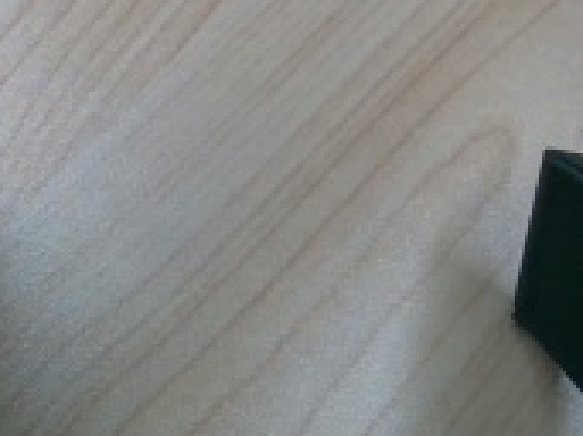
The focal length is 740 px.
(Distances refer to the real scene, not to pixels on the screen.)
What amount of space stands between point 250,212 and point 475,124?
0.127 ft

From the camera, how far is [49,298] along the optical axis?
0.100 metres

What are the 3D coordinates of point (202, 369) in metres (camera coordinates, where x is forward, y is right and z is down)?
(0.099, -0.012, 0.020)

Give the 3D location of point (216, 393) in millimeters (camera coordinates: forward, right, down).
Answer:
(98, -10, 23)

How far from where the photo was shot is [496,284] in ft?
0.362

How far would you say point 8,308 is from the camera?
9.8 cm

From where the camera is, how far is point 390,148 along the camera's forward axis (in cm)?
11.7

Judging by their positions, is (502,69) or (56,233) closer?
(56,233)

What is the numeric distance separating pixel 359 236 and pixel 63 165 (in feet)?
0.148

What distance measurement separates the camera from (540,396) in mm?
105

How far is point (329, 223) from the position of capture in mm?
110

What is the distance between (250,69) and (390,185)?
0.094 ft

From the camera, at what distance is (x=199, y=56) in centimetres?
11.8

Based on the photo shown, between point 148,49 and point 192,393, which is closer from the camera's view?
point 192,393

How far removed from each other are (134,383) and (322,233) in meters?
0.034

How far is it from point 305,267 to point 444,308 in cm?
2.0

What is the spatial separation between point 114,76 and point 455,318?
0.205ft

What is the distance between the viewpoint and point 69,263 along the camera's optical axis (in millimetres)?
102

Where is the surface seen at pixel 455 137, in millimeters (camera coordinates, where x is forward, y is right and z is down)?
(119, 25, -12)

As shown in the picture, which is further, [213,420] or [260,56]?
[260,56]

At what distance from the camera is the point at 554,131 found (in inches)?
4.81
